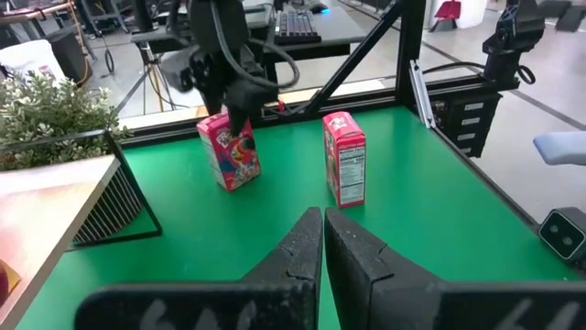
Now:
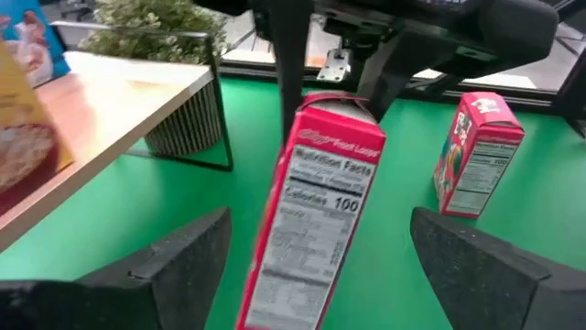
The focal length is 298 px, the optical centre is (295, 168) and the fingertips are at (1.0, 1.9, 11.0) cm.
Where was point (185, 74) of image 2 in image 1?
[93, 168]
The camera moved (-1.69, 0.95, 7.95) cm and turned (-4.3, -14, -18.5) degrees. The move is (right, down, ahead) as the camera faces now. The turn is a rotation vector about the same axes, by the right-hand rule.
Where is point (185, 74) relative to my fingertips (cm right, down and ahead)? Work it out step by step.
In image 1: (93, 168)
Lens distortion: small
Without the rotation = (93, 168) rotated by (4.3, 14, 18.5) degrees = (196, 101)
Parallax in y = 101 − 74 = 27 px
Pixels from centre = 101 − 168 = -67 px
Depth = (focal length × move down − pixels from centre × move ahead) / parallax = (298 × 0.95 − (-67) × 7.95) / 27 = (283.1 − (-532.65)) / 27 = 815.75 / 27 = 30.2 cm
Right of the camera ≈ -11.3 cm
Down from the camera ≈ -9.5 cm
From the fingertips = (right, down, depth) − fingertips = (-11.3, -9.5, 30.2) − (1.0, 1.9, 11.0) = (-12.3, -11.4, 19.2) cm
Would the fingertips close on that exact spot? no
